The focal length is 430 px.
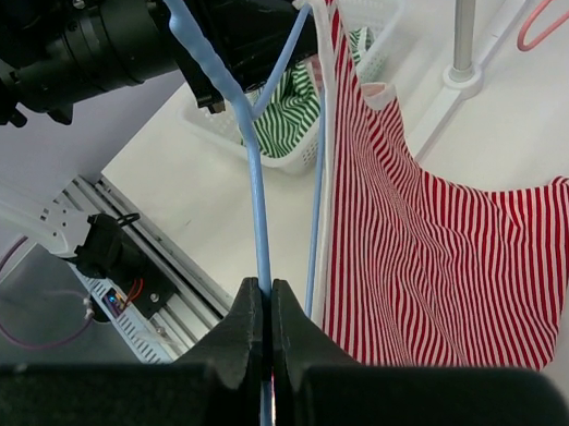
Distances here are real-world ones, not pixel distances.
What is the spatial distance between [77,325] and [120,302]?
0.303ft

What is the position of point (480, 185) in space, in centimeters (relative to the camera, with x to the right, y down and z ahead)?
(26.7, -3.7, 58.8)

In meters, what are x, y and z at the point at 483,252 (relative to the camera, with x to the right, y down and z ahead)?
(0.243, 0.048, 0.525)

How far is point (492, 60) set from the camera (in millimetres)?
676

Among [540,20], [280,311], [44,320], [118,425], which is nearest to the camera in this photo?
[118,425]

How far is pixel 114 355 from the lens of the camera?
0.66 meters

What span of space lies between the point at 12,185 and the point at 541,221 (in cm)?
65.0

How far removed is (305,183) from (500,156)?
283 mm

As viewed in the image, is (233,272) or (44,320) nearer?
(233,272)

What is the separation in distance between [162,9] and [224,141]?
0.43 m

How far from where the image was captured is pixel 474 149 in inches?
24.24

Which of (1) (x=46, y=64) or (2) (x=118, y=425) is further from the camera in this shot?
(1) (x=46, y=64)

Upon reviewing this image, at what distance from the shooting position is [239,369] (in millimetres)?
69

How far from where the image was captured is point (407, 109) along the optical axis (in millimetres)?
689

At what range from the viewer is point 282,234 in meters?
0.66

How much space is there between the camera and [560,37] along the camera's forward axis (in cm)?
65.4

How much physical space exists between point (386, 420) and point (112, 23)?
0.25m

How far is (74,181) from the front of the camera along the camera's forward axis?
0.90 metres

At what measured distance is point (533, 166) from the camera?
22.67 inches

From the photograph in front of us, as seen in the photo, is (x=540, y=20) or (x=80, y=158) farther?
(x=80, y=158)

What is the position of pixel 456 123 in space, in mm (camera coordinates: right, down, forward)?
(256, -133, 646)

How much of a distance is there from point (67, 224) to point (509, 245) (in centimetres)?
57.4

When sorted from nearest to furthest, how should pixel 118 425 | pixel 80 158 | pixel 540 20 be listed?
pixel 118 425, pixel 540 20, pixel 80 158
